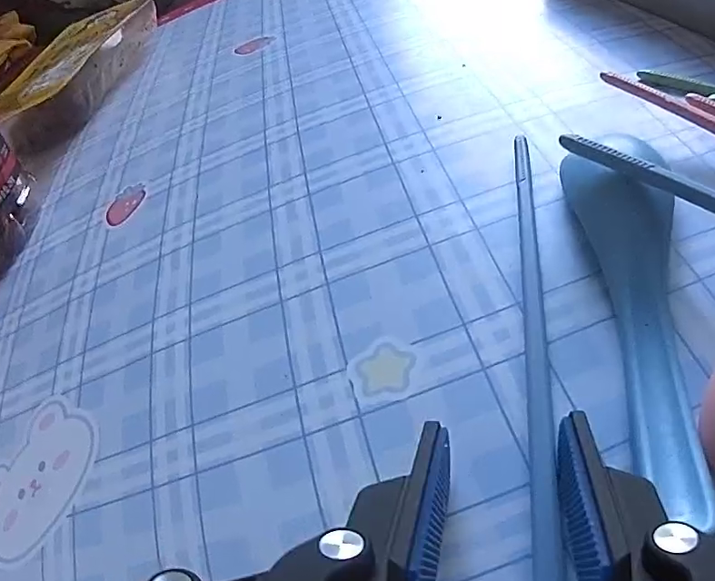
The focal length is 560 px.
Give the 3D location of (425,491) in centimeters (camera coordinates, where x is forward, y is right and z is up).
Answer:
(9.8, 1.1, -3.7)

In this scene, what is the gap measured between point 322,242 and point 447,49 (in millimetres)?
144

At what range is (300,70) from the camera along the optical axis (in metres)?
0.30

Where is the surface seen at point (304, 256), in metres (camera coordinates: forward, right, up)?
(0.193, -0.018, 0.012)

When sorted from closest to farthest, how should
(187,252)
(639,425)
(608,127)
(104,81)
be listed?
(639,425) → (608,127) → (187,252) → (104,81)

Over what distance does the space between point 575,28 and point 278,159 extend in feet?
0.55

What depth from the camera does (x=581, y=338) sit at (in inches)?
5.47

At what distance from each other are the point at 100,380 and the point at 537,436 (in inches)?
5.94

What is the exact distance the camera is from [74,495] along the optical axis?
0.16 meters

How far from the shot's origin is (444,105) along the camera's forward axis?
9.15 inches

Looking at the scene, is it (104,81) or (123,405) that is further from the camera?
(104,81)

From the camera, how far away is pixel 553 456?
121 millimetres

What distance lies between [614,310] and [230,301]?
0.12 metres

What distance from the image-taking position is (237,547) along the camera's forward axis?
13.1 centimetres

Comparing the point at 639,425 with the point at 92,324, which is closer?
the point at 639,425

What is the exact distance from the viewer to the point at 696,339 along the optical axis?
4.99 inches

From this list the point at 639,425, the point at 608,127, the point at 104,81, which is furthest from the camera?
the point at 104,81

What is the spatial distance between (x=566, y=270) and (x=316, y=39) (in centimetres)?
25.0

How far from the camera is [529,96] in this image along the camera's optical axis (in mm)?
220

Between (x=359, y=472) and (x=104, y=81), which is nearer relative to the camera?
(x=359, y=472)

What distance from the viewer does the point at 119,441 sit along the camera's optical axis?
0.547ft

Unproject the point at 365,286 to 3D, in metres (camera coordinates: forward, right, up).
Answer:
(0.176, 0.003, 0.001)

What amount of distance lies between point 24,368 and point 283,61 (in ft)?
0.73
